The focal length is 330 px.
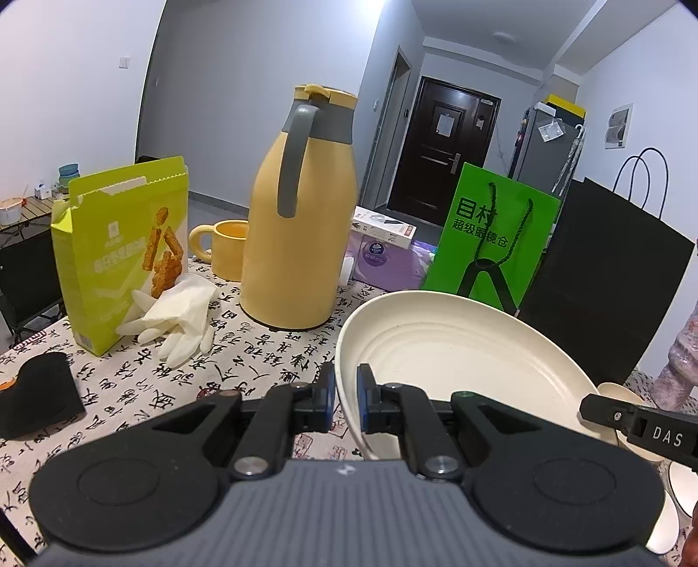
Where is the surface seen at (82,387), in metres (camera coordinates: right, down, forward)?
(-0.284, 0.104, 0.252)

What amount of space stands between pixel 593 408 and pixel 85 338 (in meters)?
0.481

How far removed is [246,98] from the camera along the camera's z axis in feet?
8.777

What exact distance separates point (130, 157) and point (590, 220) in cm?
287.0

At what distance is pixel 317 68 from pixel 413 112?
2.358 metres

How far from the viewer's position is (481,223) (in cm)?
49.7

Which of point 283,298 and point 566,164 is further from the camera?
point 566,164

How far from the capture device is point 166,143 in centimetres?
314.8

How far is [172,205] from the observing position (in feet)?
1.280

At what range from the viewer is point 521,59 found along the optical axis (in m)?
3.044

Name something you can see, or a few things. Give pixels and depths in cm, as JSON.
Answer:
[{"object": "yellow mug", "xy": [223, 247], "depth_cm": 50.3}, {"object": "green snack box", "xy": [122, 249], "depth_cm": 30.7}, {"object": "large cream plate", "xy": [458, 353], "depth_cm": 21.7}, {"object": "yellow thermos jug", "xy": [301, 227], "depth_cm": 37.9}]

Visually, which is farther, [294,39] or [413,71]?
[413,71]

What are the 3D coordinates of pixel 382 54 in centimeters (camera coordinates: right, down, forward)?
(33.2, -223.5, 248.6)

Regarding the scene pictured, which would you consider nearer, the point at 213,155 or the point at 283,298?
the point at 283,298

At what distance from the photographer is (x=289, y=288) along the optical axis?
1.367ft

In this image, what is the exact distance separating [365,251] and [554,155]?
112.54 inches

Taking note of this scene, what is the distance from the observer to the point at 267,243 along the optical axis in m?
0.394

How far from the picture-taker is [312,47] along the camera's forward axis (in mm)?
2306
